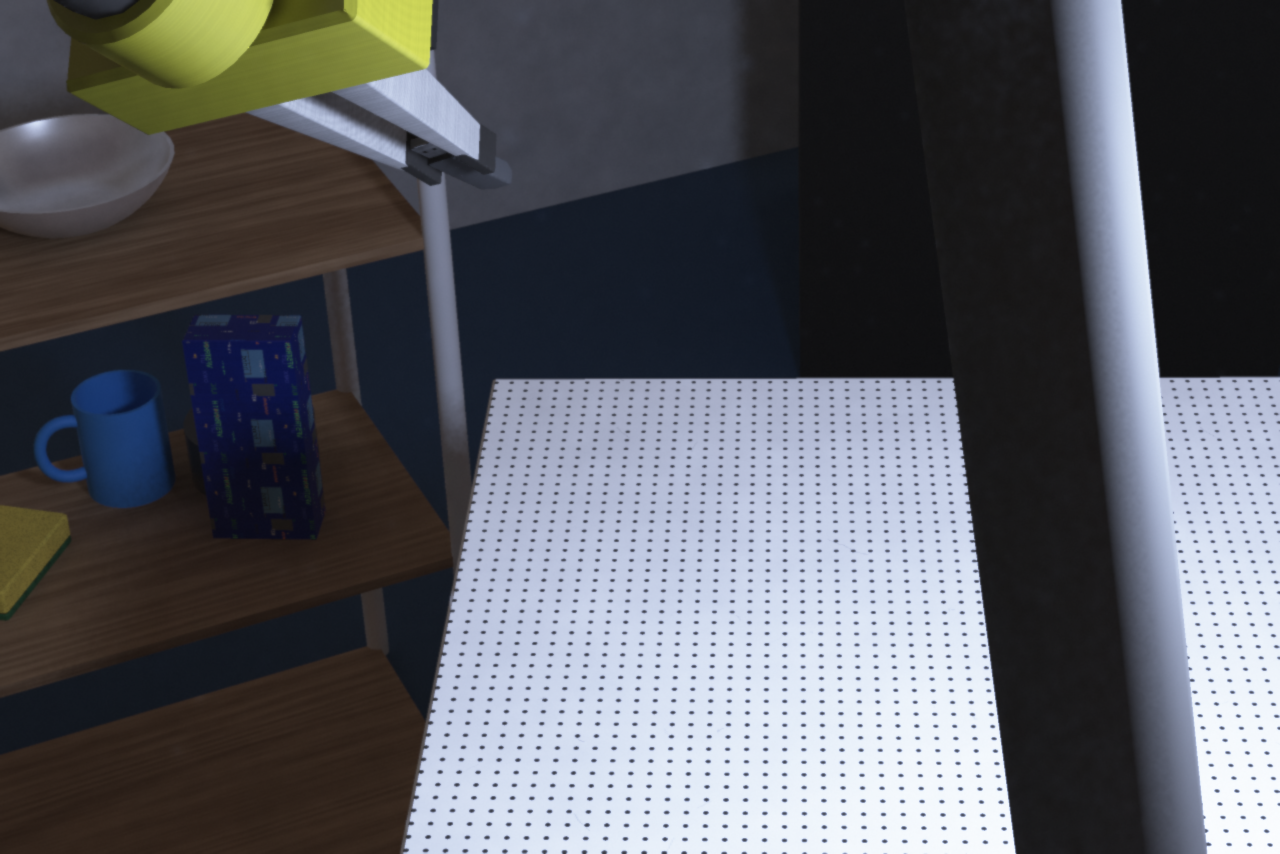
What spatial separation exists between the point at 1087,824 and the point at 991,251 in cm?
17.2

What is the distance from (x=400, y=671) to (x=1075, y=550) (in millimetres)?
1596

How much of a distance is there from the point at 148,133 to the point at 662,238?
197.2 cm

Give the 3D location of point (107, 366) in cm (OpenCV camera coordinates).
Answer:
(-59.3, -6.7, 269.6)

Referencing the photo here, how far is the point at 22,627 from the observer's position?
5.940 ft

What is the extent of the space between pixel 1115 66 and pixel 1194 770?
210 millimetres

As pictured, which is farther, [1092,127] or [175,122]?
[175,122]

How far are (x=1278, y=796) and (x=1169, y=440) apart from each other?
0.29m

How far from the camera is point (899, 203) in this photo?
8.179 ft

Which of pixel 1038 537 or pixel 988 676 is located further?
pixel 988 676

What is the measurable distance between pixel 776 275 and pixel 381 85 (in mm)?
1910

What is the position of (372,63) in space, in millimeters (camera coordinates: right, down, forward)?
(-98, -133, 884)

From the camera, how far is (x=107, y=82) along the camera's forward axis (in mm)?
904

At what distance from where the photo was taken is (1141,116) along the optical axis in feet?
7.96

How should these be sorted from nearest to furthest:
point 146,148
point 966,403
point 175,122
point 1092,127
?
point 1092,127 → point 966,403 → point 175,122 → point 146,148

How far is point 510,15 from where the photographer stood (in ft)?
9.31

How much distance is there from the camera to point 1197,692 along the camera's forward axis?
1.13 metres

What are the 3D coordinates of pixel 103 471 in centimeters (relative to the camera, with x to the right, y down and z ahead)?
(-42.6, 3.5, 192.5)

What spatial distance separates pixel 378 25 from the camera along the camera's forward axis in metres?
0.86

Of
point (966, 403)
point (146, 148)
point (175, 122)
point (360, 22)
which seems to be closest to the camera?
point (966, 403)

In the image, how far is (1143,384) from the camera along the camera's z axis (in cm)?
66.2

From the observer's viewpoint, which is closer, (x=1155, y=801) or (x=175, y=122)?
(x=1155, y=801)

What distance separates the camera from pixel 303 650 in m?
2.25
